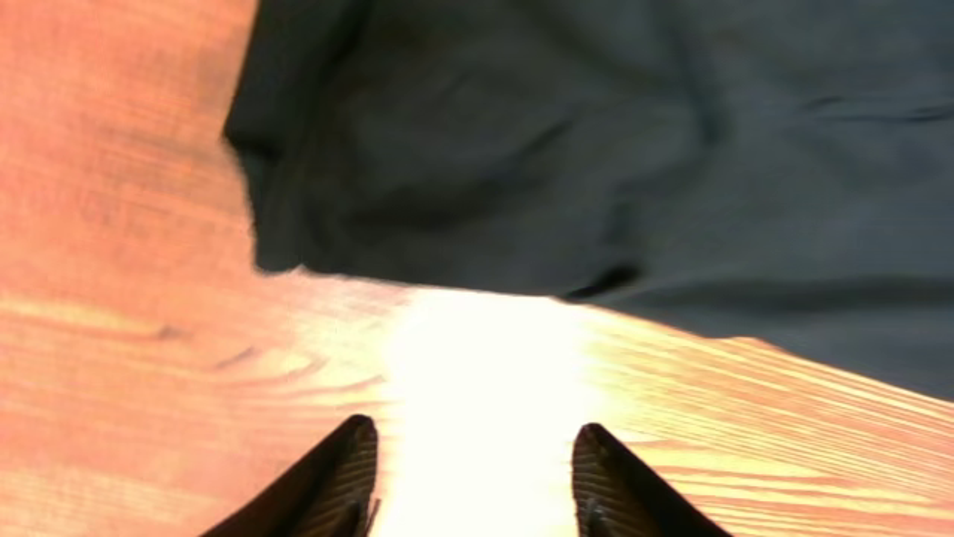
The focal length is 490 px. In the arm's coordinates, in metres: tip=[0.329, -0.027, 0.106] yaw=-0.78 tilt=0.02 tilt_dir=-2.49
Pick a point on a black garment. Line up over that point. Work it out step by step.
Black garment: at (661, 158)
Going straight down, the gripper lands at: (478, 225)
Offset right in the picture: about 0.068 m
Offset up in the picture: about 0.028 m
Picture right, in the arm's axes = (cos(yaw), sin(yaw)) = (cos(-0.78), sin(-0.78)) = (0.711, -0.703)
Picture up, in the arm's axes = (-sin(yaw), cos(yaw)) = (0.703, 0.711)
Move = offset right * picture right + offset up * picture up = 0.068 * (0.711, -0.703) + 0.028 * (0.703, 0.711) = (0.068, -0.028) m
Target = tip + move = (0.329, -0.027) + (0.068, -0.028) = (0.397, -0.055) m
Length of the move = sqrt(0.068^2 + (-0.028)^2) = 0.074 m
Lined up before the move (within 0.02 m)? 0.074 >= 0.02, so no
